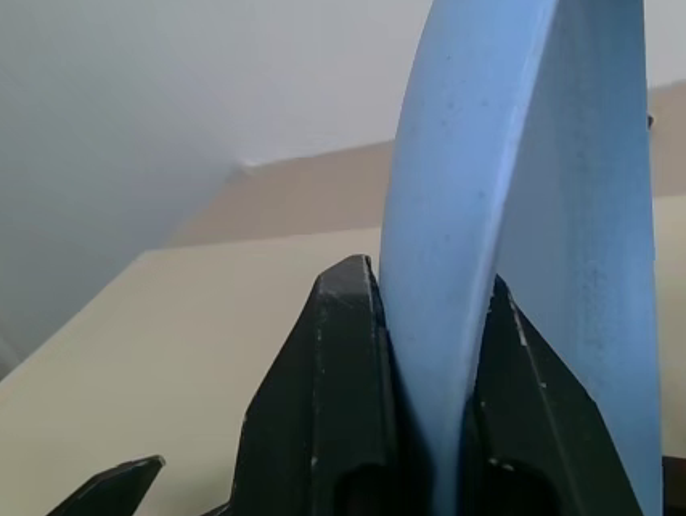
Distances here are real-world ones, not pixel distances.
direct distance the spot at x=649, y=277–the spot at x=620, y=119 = 5 centimetres
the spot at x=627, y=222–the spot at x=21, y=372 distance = 61 centimetres
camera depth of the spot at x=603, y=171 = 19 centimetres
